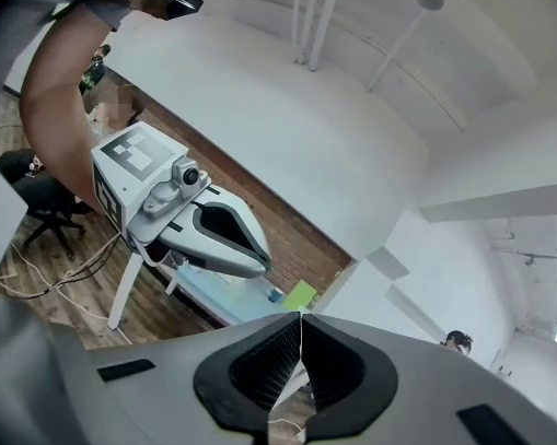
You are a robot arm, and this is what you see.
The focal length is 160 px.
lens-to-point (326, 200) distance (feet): 4.7
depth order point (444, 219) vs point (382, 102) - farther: point (382, 102)
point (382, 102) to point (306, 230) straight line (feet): 5.8
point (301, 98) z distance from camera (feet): 4.8
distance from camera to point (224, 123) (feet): 4.8
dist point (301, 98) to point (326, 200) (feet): 3.6
